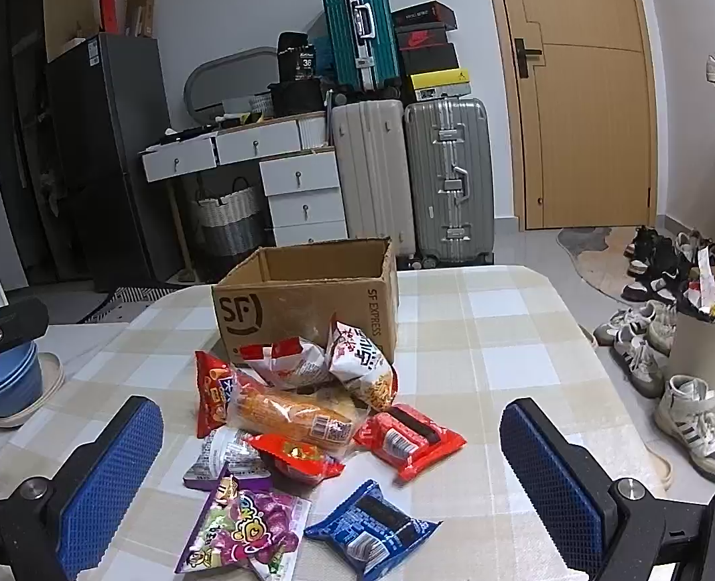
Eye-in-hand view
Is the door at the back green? No, the door at the back is light brown.
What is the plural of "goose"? Geese
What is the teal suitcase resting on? Other suitcases
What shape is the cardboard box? The cardboard box is rectangular.
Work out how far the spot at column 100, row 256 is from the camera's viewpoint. 2.35 m.
